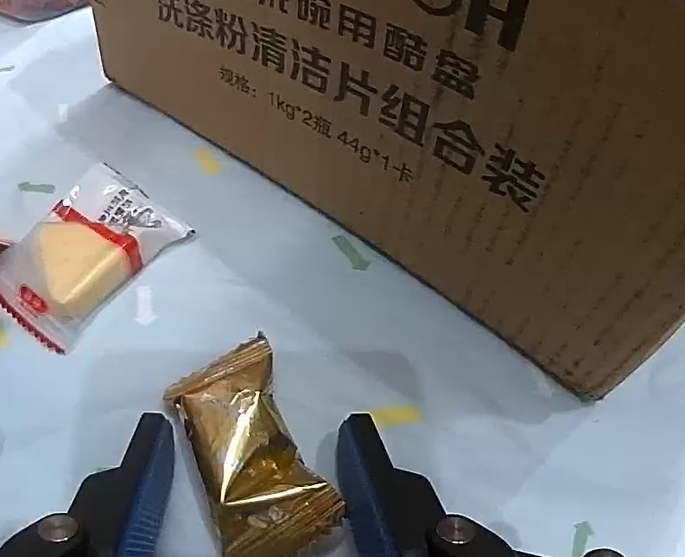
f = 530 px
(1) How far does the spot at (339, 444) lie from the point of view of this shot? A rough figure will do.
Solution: 121mm.
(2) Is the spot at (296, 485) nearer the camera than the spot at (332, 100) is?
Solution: Yes.
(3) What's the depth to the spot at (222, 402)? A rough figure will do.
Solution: 118mm.
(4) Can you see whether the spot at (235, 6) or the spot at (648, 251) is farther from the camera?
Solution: The spot at (235, 6).
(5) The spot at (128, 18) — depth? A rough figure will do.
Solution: 172mm.
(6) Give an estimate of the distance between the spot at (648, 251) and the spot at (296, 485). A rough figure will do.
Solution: 91mm.
